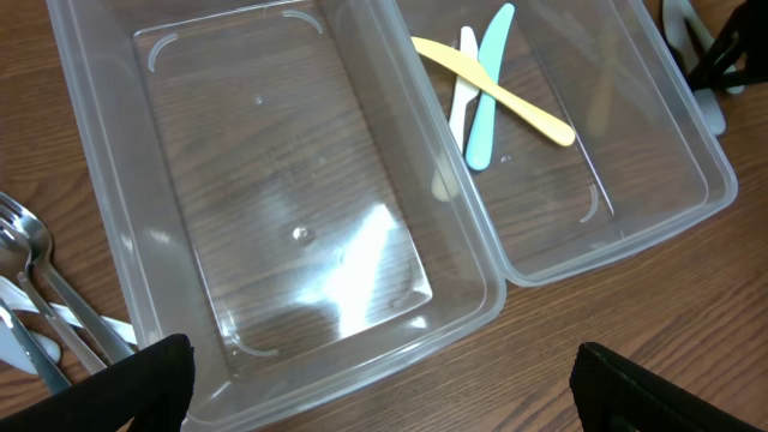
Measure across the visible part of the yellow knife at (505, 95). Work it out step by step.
Physical size ≈ 16.8 cm
Endpoints: (416, 37), (574, 140)
Size in pixels = √((574 - 416)² + (140 - 37)²) = 189 px
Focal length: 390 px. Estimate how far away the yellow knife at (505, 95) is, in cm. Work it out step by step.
Depth = focal length × physical size / size in pixels = 390 × 16.8 / 189 = 34.7 cm
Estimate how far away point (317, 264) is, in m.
0.30
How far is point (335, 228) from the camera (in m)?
0.31
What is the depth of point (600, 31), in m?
0.31
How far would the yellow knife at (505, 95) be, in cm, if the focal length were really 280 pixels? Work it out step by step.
Depth = focal length × physical size / size in pixels = 280 × 16.8 / 189 = 24.9 cm
